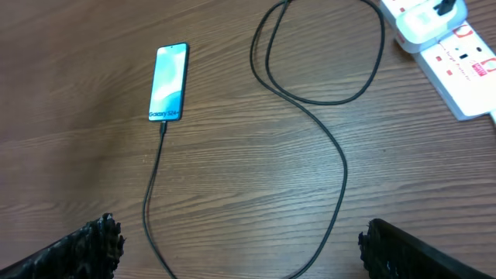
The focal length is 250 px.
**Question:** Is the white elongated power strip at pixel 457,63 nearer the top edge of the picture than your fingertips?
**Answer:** yes

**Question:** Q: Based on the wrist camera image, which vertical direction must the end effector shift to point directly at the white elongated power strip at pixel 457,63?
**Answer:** up

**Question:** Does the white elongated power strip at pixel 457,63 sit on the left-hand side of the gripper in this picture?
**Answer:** no

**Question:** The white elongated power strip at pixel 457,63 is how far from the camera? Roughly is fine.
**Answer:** about 30 cm

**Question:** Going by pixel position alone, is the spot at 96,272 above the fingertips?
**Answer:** no

